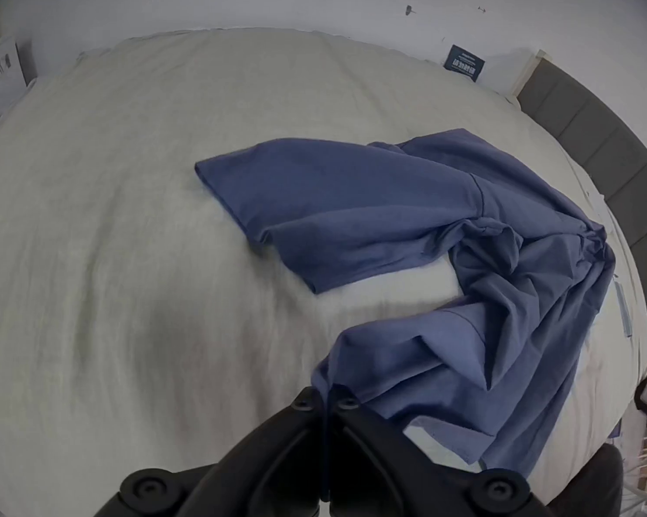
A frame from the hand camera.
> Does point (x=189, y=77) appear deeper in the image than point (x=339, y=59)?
no
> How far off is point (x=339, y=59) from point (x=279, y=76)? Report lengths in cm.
12.8 centimeters
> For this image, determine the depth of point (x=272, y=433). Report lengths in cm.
6.9 centimeters
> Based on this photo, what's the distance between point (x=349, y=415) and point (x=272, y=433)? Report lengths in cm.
2.9 centimeters
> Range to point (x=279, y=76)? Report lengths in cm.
28.3 centimeters
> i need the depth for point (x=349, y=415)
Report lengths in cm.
8.0 centimeters
